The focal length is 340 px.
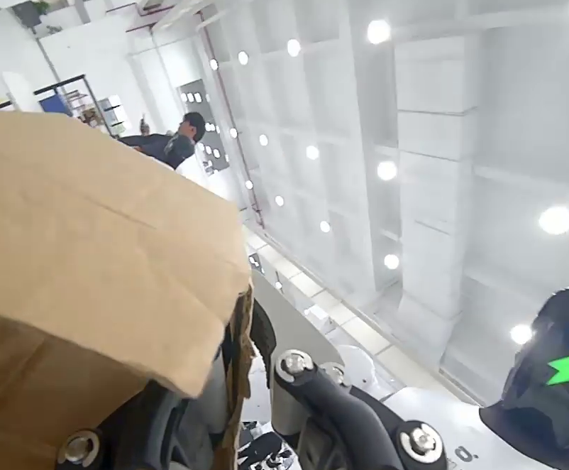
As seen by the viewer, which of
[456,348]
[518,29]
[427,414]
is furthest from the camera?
[456,348]

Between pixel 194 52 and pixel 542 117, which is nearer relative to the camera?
pixel 542 117

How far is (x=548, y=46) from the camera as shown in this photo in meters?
5.922

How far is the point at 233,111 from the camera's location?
10.438 metres

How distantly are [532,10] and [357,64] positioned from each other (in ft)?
10.092

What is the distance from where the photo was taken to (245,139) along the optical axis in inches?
417.62

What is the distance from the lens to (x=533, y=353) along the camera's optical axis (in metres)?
0.497

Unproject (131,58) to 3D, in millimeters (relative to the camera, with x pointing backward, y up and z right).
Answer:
(-8599, 4434, -3835)

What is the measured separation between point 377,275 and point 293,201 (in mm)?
3200

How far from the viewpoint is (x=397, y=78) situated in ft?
25.918

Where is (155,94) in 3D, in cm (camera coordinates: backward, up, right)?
(-896.6, 366.1, -338.0)

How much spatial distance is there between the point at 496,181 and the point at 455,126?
4.673ft

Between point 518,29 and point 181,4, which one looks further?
point 181,4

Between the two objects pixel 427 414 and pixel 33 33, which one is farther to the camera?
pixel 33 33

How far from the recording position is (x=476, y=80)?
6995 millimetres

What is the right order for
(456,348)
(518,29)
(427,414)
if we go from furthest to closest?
(456,348), (518,29), (427,414)

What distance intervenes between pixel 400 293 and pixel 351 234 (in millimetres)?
2187

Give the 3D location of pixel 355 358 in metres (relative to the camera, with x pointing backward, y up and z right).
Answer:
(-0.593, -0.220, 0.126)

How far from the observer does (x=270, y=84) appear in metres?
9.290

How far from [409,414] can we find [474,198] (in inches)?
332.33

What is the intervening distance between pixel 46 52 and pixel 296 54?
5729mm

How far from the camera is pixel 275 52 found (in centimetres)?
874.3

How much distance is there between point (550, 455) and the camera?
0.442 metres
